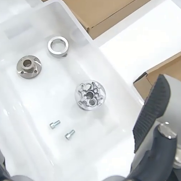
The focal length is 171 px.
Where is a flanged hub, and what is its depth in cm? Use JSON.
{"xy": [28, 67], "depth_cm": 36.8}
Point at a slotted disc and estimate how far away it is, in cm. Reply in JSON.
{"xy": [89, 95], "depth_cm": 32.6}
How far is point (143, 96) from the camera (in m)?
0.357
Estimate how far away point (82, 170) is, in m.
0.324
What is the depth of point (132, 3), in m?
0.401
